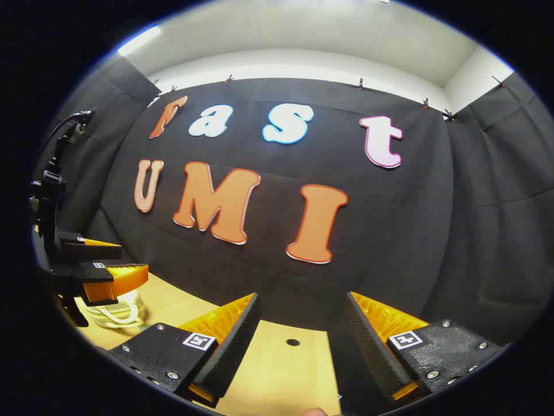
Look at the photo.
<question>What's the camera depth reading for the point at x=191, y=288, in centimetres? Answer in a sentence.</question>
<answer>From where the picture was taken, the point at x=191, y=288 is about 71.1 centimetres away.</answer>
<question>Tell me which of the point at x=322, y=233 and the point at x=220, y=151 sits nearer to the lens. Answer in a sentence.</question>
<answer>The point at x=322, y=233 and the point at x=220, y=151 differ in depth, and the closer of them is the point at x=322, y=233.</answer>
<question>What's the depth to the point at x=160, y=174, in centimetres? Answer in a sentence.</question>
<answer>The estimated depth of the point at x=160, y=174 from the camera is 78.2 centimetres.</answer>
<question>Is the point at x=403, y=141 set back farther from the camera than the point at x=223, y=131?</question>
<answer>nope</answer>
<question>Please report the distance between the lens and the point at x=319, y=76. Report lengths in centimetres. Answer in a sentence.</question>
<answer>The camera sees the point at x=319, y=76 at a depth of 72.3 centimetres.</answer>
<question>Could you tell me how far apart the point at x=403, y=141 and the point at x=160, y=174 really are, in centimetres? Reply in plain English.</question>
<answer>Straight-line distance, the point at x=403, y=141 to the point at x=160, y=174: 111.2 centimetres.</answer>
